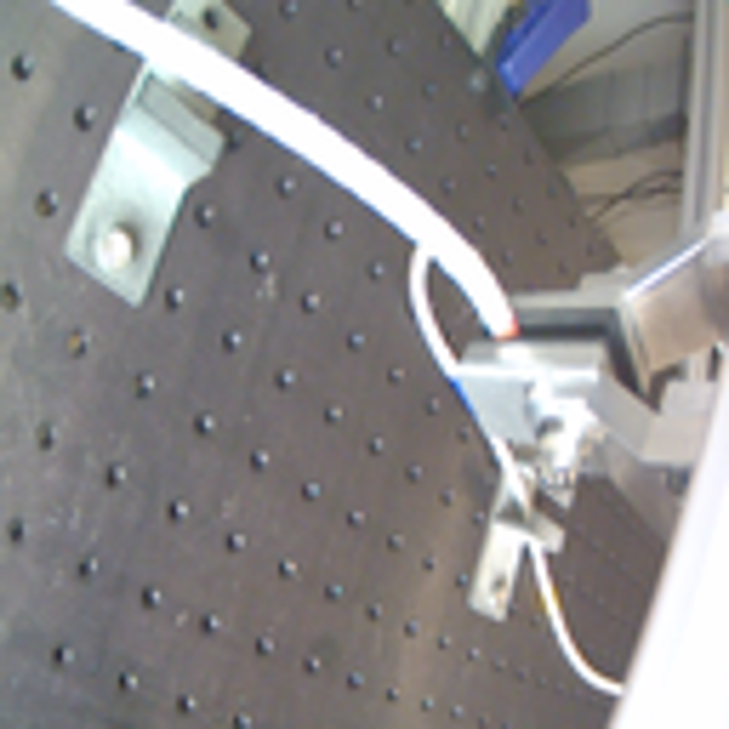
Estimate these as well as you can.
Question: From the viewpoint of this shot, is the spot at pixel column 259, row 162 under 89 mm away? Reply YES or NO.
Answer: NO

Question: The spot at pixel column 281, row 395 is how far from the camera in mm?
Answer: 223 mm

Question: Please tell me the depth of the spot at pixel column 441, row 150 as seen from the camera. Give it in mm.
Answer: 272 mm

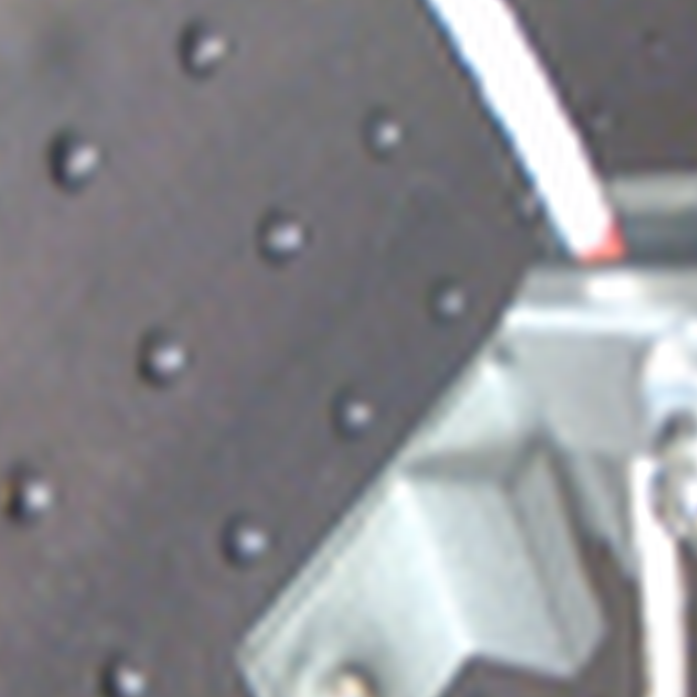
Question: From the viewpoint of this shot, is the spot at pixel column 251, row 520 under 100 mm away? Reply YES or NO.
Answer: NO

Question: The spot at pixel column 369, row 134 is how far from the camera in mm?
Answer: 185 mm

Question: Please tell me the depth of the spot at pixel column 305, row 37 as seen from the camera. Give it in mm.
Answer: 171 mm

